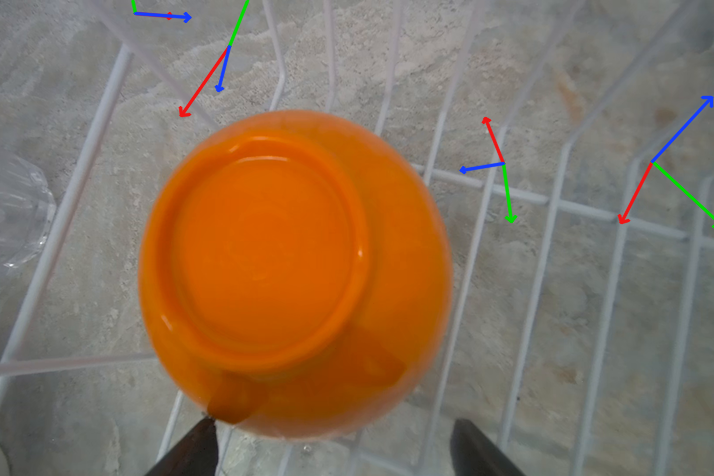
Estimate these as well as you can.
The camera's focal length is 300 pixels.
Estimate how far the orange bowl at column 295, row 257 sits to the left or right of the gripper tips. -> left by 0.3 inches
